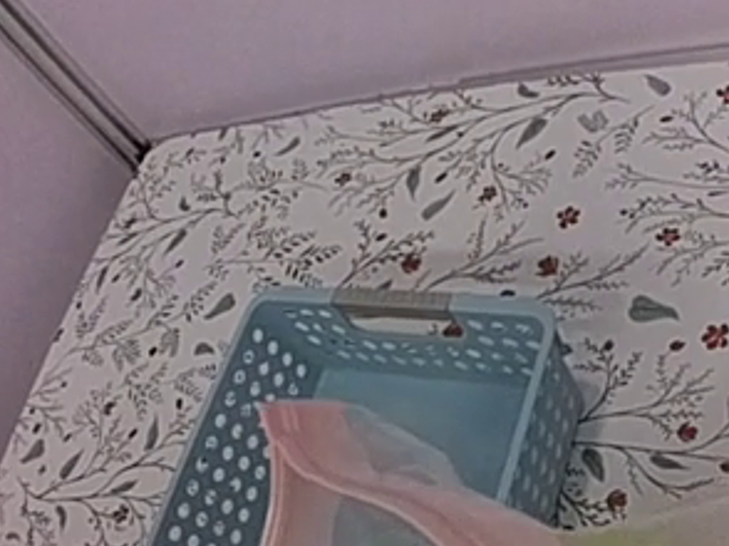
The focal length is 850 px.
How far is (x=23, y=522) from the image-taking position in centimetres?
67.1

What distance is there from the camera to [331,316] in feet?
1.683

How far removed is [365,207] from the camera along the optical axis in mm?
663

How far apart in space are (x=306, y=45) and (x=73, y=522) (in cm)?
44.6

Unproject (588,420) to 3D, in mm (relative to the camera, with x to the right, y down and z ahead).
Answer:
(126, 84, 463)

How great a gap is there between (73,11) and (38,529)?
1.584 feet

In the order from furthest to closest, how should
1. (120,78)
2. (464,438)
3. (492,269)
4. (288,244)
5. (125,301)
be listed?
(120,78) → (125,301) → (288,244) → (492,269) → (464,438)

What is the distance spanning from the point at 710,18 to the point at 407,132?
259 mm

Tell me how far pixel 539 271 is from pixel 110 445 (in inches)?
14.66

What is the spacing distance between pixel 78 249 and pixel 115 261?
0.110m

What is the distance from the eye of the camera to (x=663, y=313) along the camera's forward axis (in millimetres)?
474

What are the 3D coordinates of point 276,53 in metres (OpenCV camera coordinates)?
(-0.083, -0.198, 0.752)

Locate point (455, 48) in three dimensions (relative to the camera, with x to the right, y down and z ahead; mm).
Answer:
(72, -186, 683)

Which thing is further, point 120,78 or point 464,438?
point 120,78

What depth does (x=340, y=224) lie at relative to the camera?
66.6 centimetres

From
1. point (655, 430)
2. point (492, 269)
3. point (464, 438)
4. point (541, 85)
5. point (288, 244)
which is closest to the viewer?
point (655, 430)

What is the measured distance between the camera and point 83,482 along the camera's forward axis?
2.158 ft

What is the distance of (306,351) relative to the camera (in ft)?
1.839

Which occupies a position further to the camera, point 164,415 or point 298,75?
point 298,75

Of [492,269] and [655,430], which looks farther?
[492,269]

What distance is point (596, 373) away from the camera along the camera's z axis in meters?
0.476

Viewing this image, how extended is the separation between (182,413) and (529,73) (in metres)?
0.382

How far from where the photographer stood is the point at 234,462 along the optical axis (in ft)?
1.694
